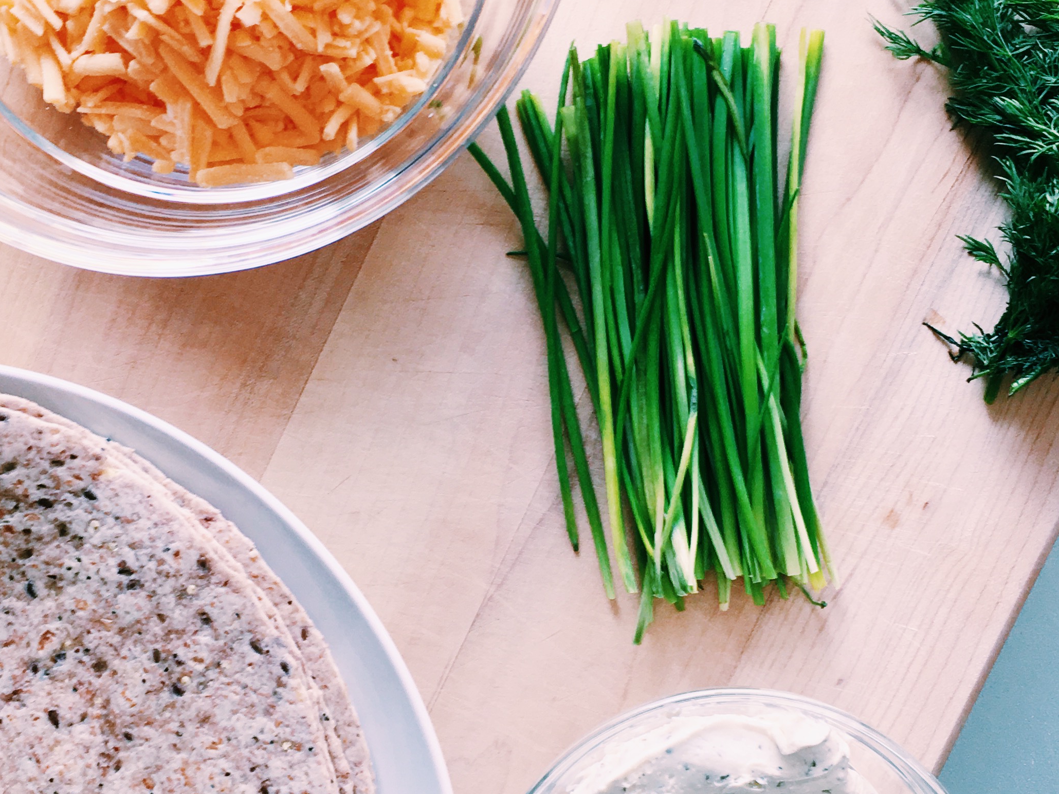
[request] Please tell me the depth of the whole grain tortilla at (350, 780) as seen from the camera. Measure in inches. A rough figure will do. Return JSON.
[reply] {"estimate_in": 18}
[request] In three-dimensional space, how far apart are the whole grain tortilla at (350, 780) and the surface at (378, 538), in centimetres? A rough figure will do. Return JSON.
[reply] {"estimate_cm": 7}
